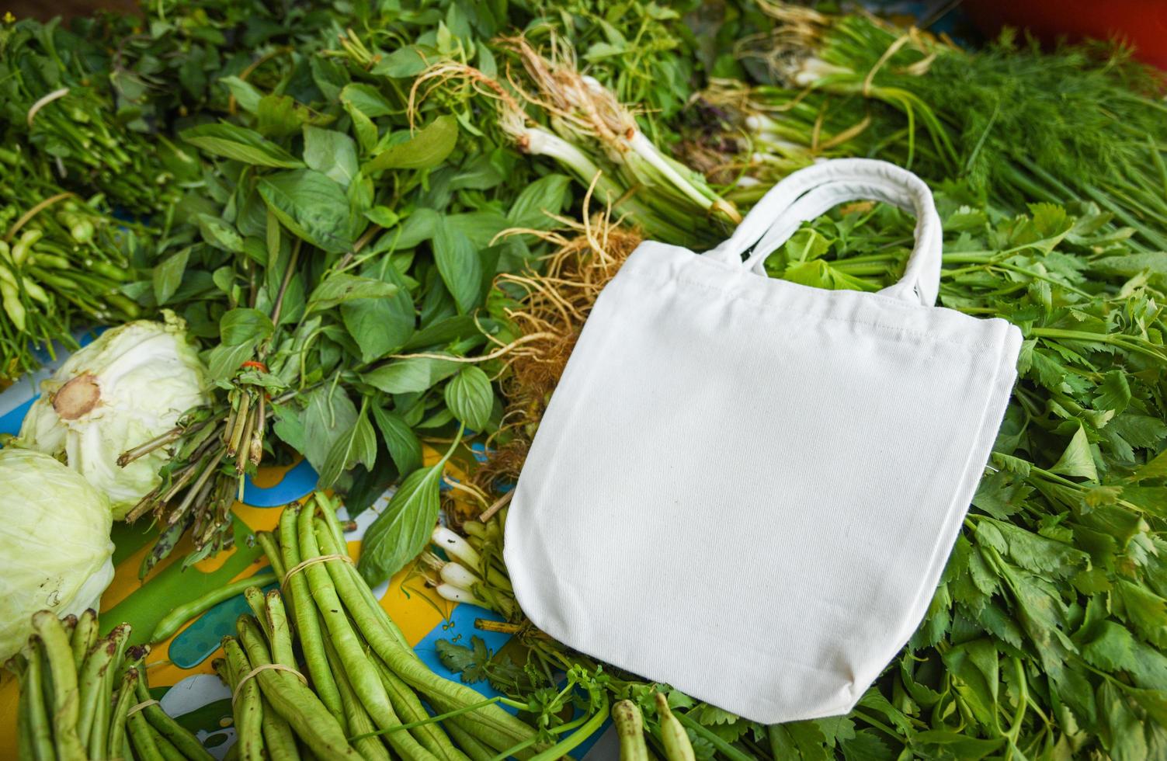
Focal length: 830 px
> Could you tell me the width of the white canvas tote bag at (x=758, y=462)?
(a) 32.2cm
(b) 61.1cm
(a)
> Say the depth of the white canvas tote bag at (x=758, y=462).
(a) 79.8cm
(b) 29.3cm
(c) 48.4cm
(c)
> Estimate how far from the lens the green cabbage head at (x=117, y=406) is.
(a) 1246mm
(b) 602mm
(b)
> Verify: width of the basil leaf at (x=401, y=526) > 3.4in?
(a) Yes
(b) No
(b)
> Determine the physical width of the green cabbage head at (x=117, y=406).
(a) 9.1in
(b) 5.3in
(b)
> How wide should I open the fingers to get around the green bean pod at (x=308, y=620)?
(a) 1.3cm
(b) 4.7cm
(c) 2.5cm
(a)
